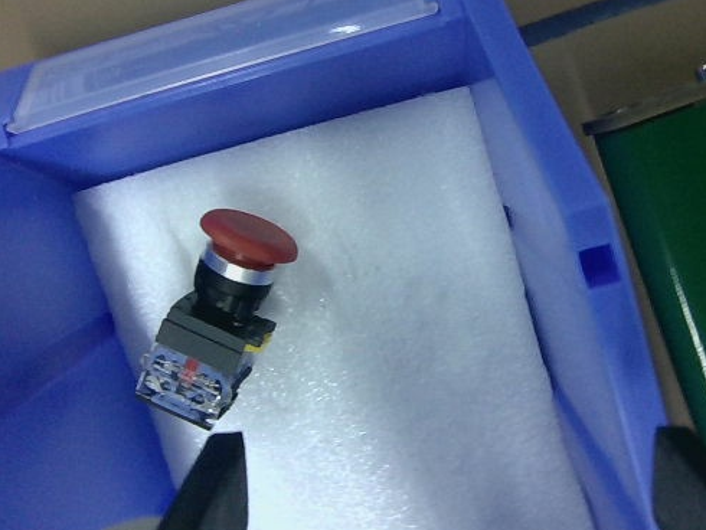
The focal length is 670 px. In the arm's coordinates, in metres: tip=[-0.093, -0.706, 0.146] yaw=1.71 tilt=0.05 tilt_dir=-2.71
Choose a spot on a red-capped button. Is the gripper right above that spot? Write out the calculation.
Red-capped button: pixel (249, 241)
Where the gripper would land: (429, 327)
Offset right in the picture ≈ -0.065 m
Offset up in the picture ≈ 0.041 m
Picture right, in the arm's axes = (cos(yaw), sin(yaw)) = (cos(1.71), sin(1.71)) = (-0.139, 0.990)
Picture up, in the arm's axes = (-sin(yaw), cos(yaw)) = (-0.990, -0.139)
Move = offset right × picture right + offset up × picture up = -0.065 × (-0.139, 0.990) + 0.041 × (-0.990, -0.139) = (-0.032, -0.070) m
Goal = tip + move = (-0.093, -0.706) + (-0.032, -0.070) = (-0.125, -0.776) m
Distance to move = √((-0.032)² + (-0.070)²) = 0.077 m
Lined up (within 0.02 m)? 0.077 ≥ 0.02, so no
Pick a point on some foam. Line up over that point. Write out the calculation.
Foam: pixel (394, 414)
Where the gripper would land: (429, 327)
Offset right in the picture ≈ -0.015 m
Offset up in the picture ≈ -0.037 m
Picture right, in the arm's axes = (cos(yaw), sin(yaw)) = (cos(1.71), sin(1.71)) = (-0.139, 0.990)
Picture up, in the arm's axes = (-sin(yaw), cos(yaw)) = (-0.990, -0.139)
Move = offset right × picture right + offset up × picture up = -0.015 × (-0.139, 0.990) + (-0.037) × (-0.990, -0.139) = (0.039, -0.010) m
Goal = tip + move = (-0.093, -0.706) + (0.039, -0.010) = (-0.054, -0.716) m
Distance to move = √(0.039² + (-0.010)²) = 0.040 m
Already lined up (within 0.02 m)? 0.040 ≥ 0.02, so no
